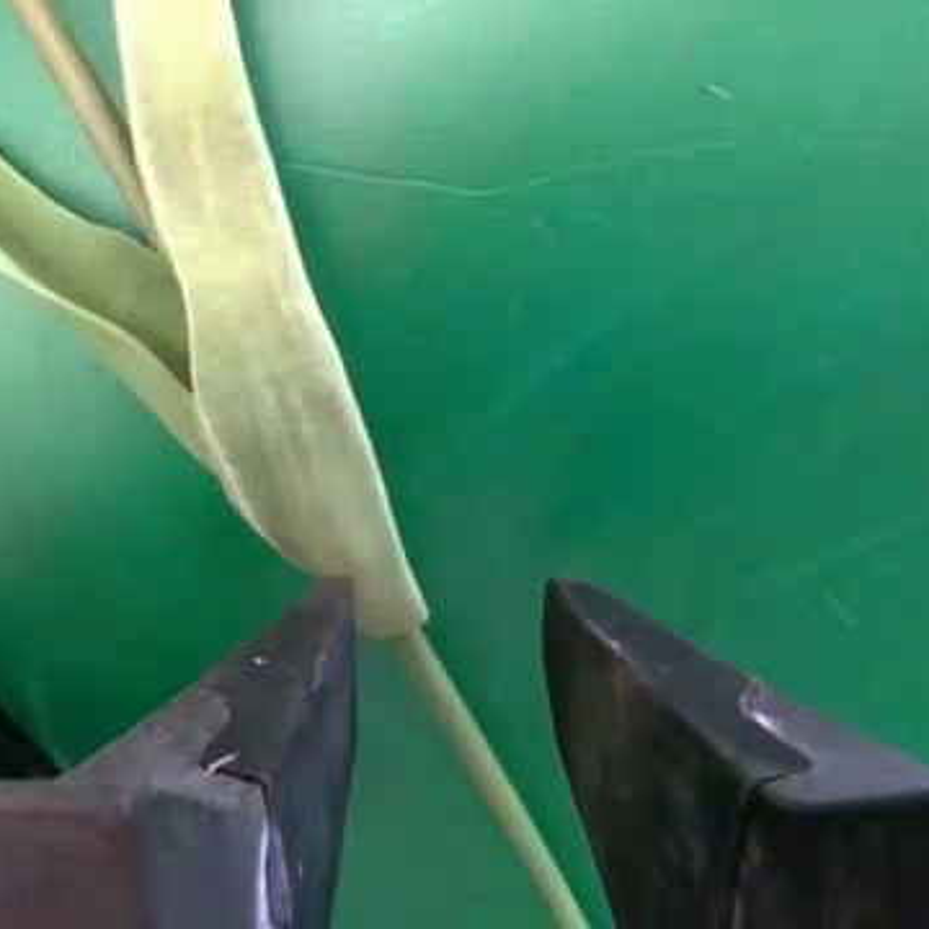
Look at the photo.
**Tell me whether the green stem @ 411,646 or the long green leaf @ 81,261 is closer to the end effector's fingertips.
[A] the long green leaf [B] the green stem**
B

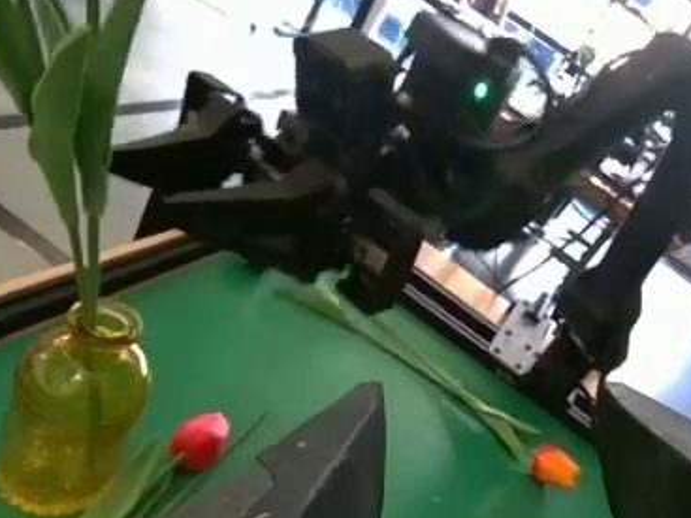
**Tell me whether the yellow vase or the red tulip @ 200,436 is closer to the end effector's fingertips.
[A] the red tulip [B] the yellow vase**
B

